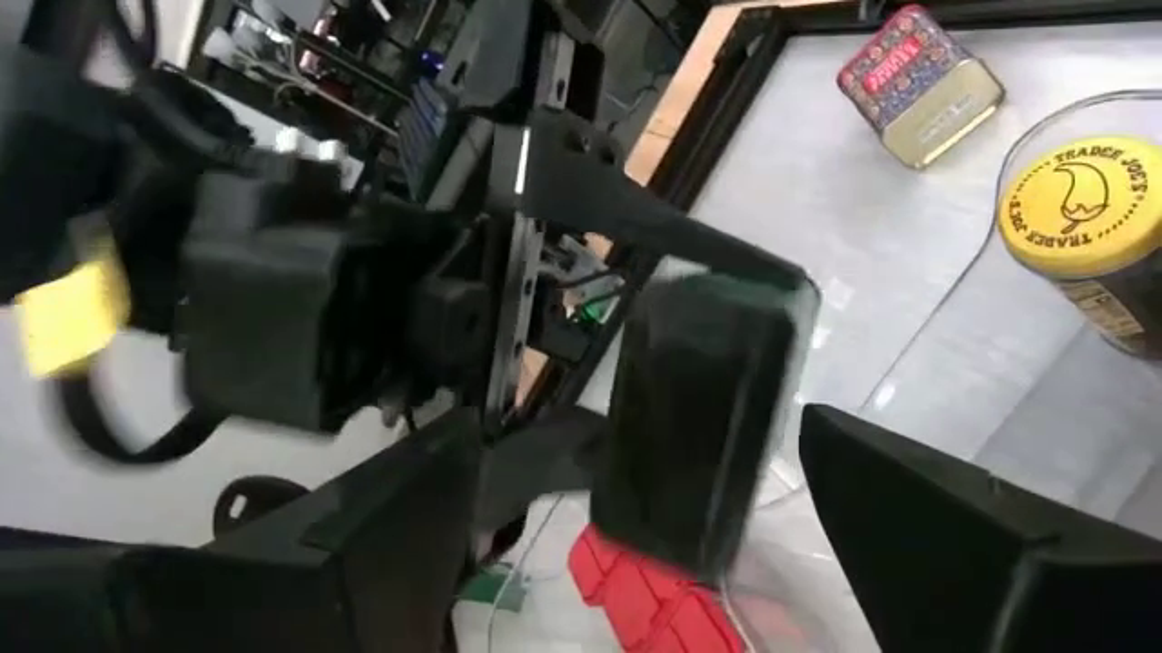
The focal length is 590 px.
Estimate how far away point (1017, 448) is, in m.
0.288
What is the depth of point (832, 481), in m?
0.094
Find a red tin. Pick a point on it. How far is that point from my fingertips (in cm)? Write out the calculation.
Where the fingertips would meet: pixel (646, 428), depth ≈ 10.9 cm
Red tin: pixel (917, 73), depth ≈ 35.7 cm
Forward = object depth - fingertip depth = 35.7 - 10.9 = 24.8 cm
Right of the fingertips ≈ 19.1 cm
Down from the fingertips ≈ -17.5 cm
Total distance = √(forward² + right² + down²) = √(24.8² + 19.1² + (-17.5)²) = 35.9 cm
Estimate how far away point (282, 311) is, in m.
0.126
